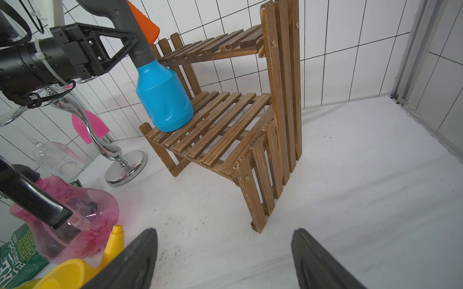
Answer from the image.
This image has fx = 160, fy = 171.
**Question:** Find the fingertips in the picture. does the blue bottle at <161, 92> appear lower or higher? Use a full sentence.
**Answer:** The blue bottle at <161, 92> is higher in the picture.

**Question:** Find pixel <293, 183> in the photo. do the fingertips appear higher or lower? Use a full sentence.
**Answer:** In the photo, the fingertips appear lower than pixel <293, 183>.

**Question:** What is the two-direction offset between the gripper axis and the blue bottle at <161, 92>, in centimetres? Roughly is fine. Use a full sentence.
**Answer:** Aligning the claw with the blue bottle at <161, 92> in the tool frame takes 12 cm left and 3 cm up.

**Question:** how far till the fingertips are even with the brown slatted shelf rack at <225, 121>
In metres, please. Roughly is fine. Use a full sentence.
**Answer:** Ignoring sideways offset, the brown slatted shelf rack at <225, 121> is ahead of the fingertips along the approach axis by 0.25 m.

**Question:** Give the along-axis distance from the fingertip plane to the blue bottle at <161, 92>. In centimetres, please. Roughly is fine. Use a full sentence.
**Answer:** In the pointing direction, the distance still to close between the jaws and the blue bottle at <161, 92> is 26 cm.

